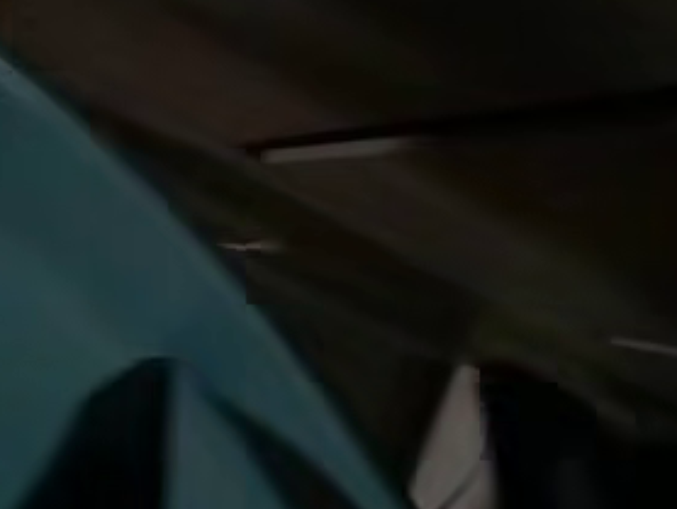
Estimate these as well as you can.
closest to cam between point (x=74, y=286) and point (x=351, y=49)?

Point (x=74, y=286)

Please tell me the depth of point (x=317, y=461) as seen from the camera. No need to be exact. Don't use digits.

Nine centimetres

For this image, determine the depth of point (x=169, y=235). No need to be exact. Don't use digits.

Nine centimetres

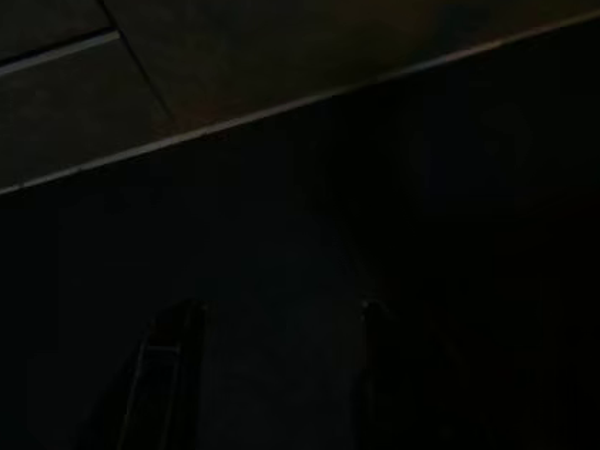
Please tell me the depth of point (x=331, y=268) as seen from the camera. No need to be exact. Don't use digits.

Sixty-five centimetres

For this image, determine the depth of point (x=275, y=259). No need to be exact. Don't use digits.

Sixty-five centimetres

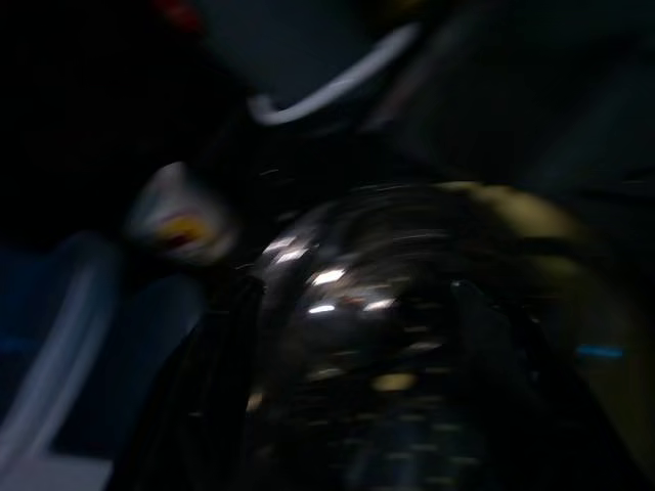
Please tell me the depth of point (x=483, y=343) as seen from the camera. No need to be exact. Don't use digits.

Nine centimetres

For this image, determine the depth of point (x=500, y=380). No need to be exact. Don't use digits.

Eight centimetres

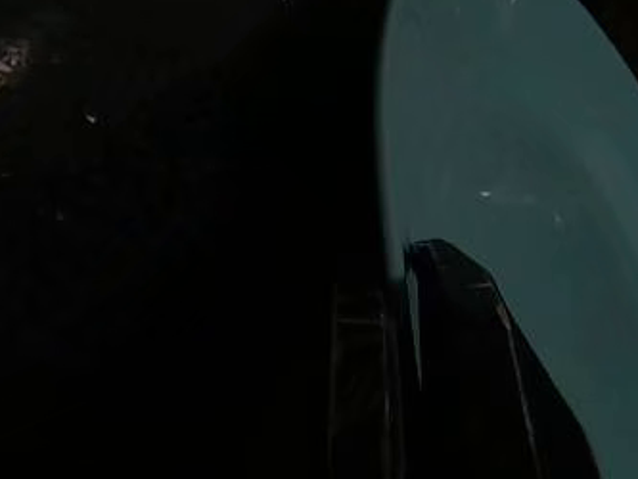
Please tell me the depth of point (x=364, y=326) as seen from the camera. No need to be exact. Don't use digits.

Eight centimetres

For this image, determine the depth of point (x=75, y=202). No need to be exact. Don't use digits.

Twelve centimetres

